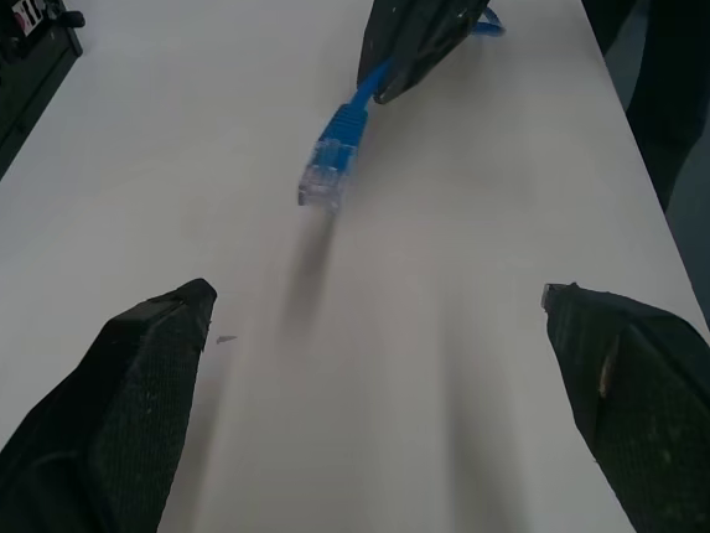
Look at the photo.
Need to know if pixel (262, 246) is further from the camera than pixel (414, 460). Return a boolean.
True
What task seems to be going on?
A blue network cable is being held or handled by grippers above a table.
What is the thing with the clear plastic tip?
An Ethernet cable connector.
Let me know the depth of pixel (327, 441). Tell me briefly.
The depth is 14.3 centimetres.
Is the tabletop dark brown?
No, it's white.
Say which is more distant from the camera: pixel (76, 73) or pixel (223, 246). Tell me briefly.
Pixel (76, 73) is further away.
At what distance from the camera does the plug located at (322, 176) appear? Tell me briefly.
It's 14.2 centimetres away.
